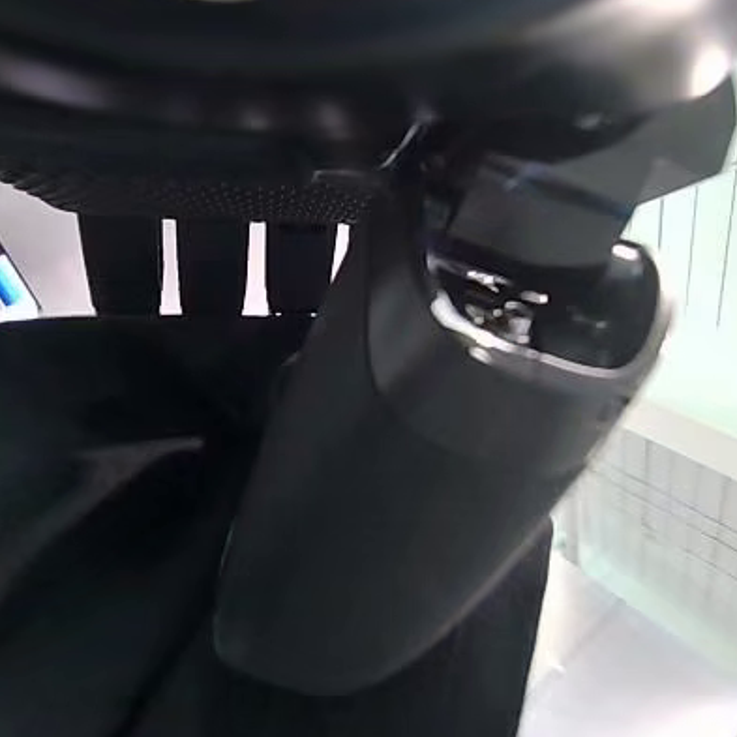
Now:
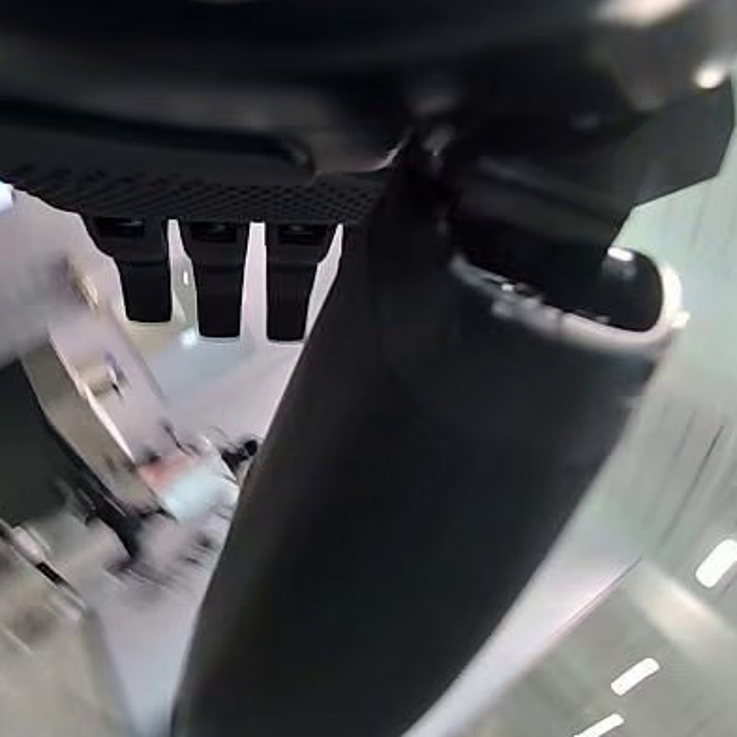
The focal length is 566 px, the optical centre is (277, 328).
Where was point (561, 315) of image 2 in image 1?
on the gripper
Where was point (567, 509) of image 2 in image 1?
on the gripper
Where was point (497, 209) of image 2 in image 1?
on the gripper
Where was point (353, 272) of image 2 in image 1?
on the gripper
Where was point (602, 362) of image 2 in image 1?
on the gripper
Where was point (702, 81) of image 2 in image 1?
on the gripper
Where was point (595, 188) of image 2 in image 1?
on the gripper
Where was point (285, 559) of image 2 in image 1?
on the gripper
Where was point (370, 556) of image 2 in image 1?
on the gripper
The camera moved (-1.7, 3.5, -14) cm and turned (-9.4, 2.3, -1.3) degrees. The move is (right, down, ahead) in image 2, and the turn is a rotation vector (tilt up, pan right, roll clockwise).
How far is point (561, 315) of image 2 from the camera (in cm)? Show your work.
Match in image 1: it moves with the camera, so can't triangulate
Depth ≈ 5.9 cm
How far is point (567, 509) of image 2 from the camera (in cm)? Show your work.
Match in image 1: it moves with the camera, so can't triangulate
Depth ≈ 6.6 cm
